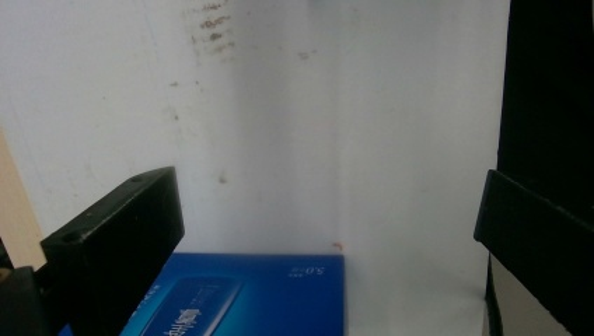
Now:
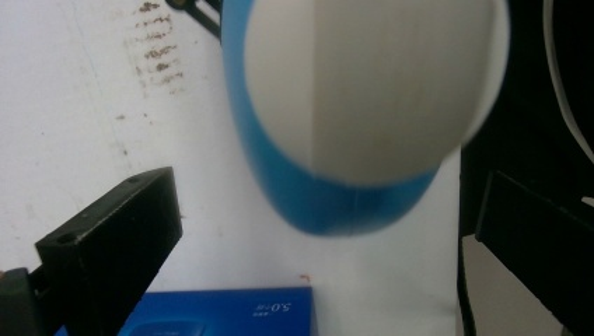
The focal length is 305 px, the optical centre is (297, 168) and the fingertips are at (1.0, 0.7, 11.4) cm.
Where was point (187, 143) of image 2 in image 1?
[233, 110]
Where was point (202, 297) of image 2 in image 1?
[238, 258]
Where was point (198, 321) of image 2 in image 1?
[237, 278]
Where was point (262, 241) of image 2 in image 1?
[298, 208]
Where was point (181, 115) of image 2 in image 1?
[230, 83]
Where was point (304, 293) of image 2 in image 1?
[337, 260]
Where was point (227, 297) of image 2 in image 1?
[262, 260]
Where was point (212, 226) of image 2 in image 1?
[252, 191]
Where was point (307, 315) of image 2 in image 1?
[340, 282]
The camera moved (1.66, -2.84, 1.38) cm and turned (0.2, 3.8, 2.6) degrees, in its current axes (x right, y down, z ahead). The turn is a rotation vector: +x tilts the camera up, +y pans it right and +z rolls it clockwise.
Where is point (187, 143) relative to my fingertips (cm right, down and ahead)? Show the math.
Match in image 1: (233, 110)
Lens distortion: small
Corrected for the turn = (233, 110) rotated by (-0.2, -3.8, -2.6) degrees = (209, 114)
Parallax in y = 114 - 143 = -29 px
Pixels from centre = 114 - 168 = -54 px
Depth = (focal length · move down - pixels from centre · move ahead) / parallax = (305 · (-2.84) - (-54) · 1.38) / (-29) = (-866.2 - (-74.52)) / (-29) = -791.68 / (-29) = 27.3 cm
Right of the camera = (x - centre x) · depth / focal length = (187 - 297) · 27.3 / 305 = -9.8 cm
Down from the camera = (y - centre y) · depth / focal length = (143 - 168) · 27.3 / 305 = -2.2 cm
Offset = (right, down, depth) - fingertips = (-9.8, -2.2, 27.3) - (1.0, 0.7, 11.4) = (-10.8, -2.9, 15.9) cm
Between the fingers? no
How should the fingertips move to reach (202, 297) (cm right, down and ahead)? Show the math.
Match in image 1: (238, 258)
Lens distortion: small
Corrected for the turn = (238, 258) rotated by (-0.2, -3.8, -2.6) degrees = (221, 264)
Parallax in y = 264 - 297 = -33 px
Pixels from centre = 264 - 168 = 96 px
Depth = (focal length · move down - pixels from centre · move ahead) / parallax = (305 · (-2.84) - 96 · 1.38) / (-33) = (-866.2 - 132.48) / (-33) = -998.68 / (-33) = 30.3 cm
Right of the camera ≈ -9.5 cm
Down from the camera ≈ 12.9 cm
Offset = (right, down, depth) - fingertips = (-9.5, 12.9, 30.3) - (1.0, 0.7, 11.4) = (-10.5, 12.2, 18.9) cm
Between the fingers? no
